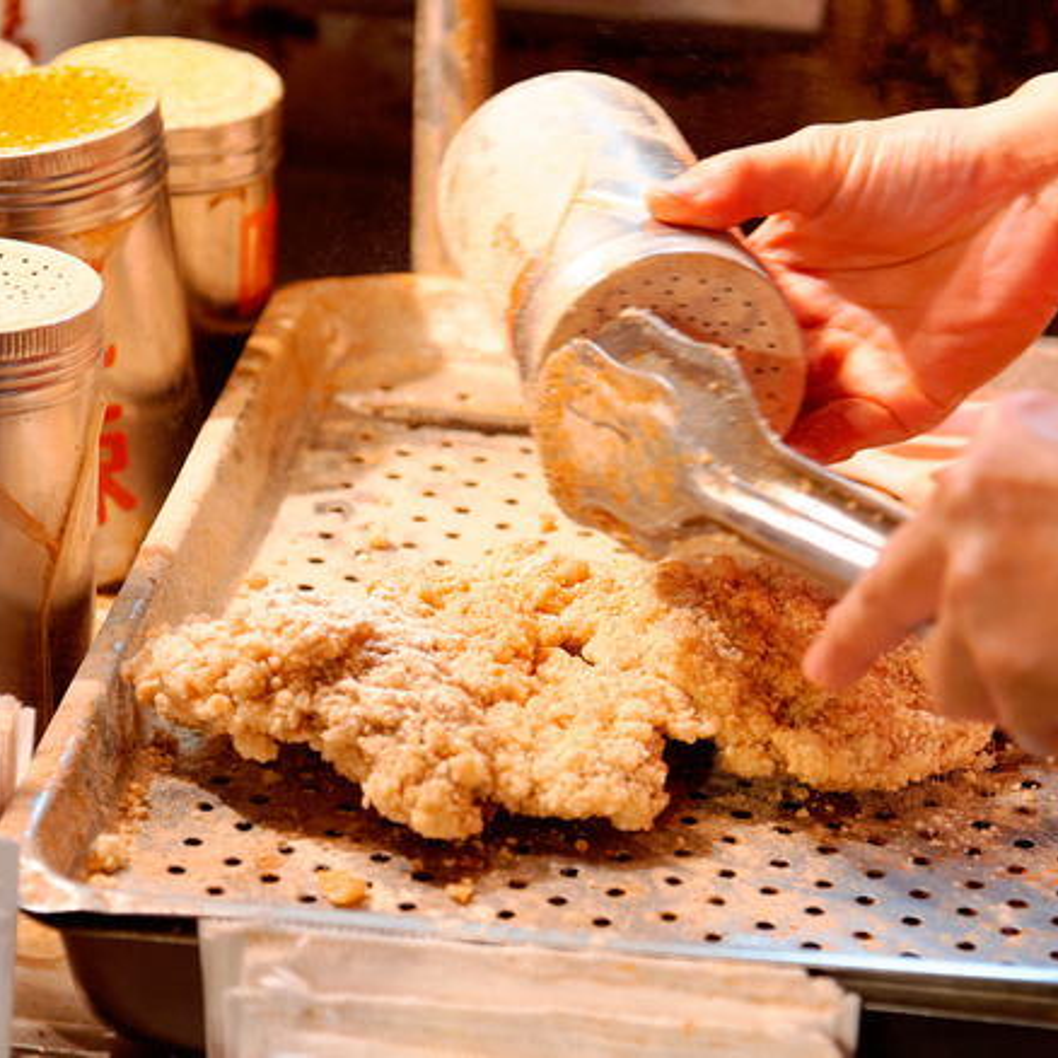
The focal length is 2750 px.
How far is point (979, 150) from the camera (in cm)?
80.1
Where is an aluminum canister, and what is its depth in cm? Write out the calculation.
Pixel: (102, 221)
Edges: (20, 76), (165, 496)
Size in the image = √((165 - 20)² + (496 - 76)²) = 444 px
Real size ≈ 13.5 cm
Distance = focal length × real size / size in the image = 2750 × 13.5 / 444 = 83.6 cm
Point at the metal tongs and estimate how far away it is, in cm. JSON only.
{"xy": [733, 477], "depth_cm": 67.4}
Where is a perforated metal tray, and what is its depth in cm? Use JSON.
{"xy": [728, 856], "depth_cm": 70.4}
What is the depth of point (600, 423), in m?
0.70
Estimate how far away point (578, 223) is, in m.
0.72
